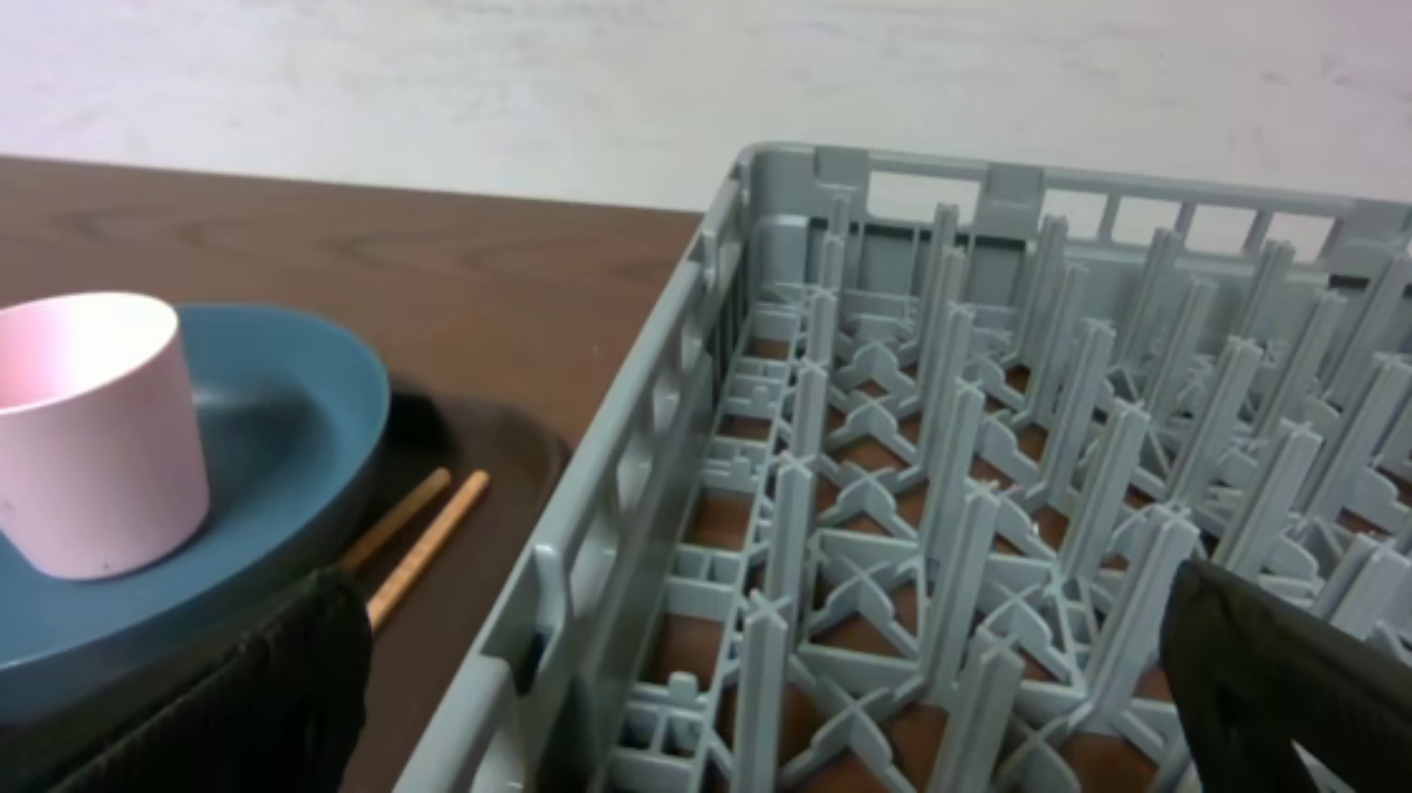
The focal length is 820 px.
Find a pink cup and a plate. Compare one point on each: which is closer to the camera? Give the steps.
Pink cup: pixel (74, 430), depth ≈ 25.5 cm
Plate: pixel (23, 614), depth ≈ 28.2 cm
Compare the depths: 25.5 < 28.2
Closer: pink cup
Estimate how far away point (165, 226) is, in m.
0.561
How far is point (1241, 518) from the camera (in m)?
0.287
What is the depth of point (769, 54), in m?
0.553
